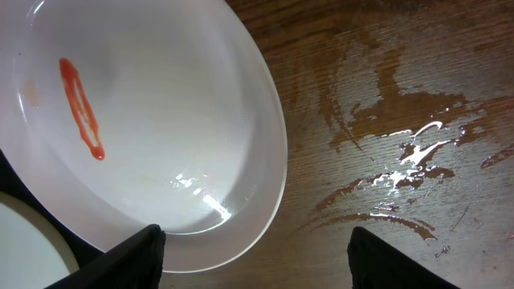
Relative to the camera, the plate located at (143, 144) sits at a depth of 174 millimeters.
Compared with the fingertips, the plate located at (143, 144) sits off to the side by 75 millimeters to the left.
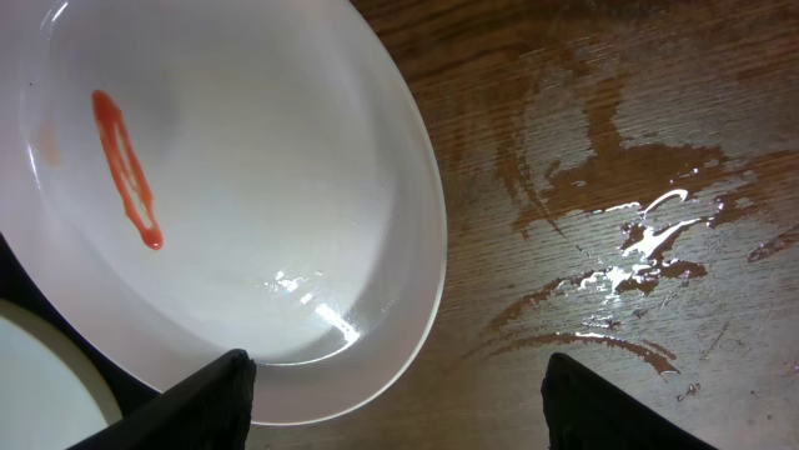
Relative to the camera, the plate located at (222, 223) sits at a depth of 172 millimeters.
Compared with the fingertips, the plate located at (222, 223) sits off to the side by 74 millimeters to the left.
